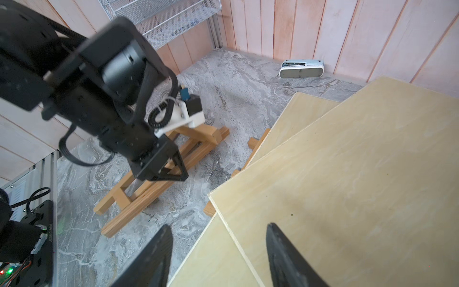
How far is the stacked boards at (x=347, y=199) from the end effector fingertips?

The fingertips are 18.8 centimeters from the stacked boards at (x=347, y=199).

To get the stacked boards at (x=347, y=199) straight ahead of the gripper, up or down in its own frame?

To aim directly at the stacked boards at (x=347, y=199), the end effector must shift, in its own frame, down.

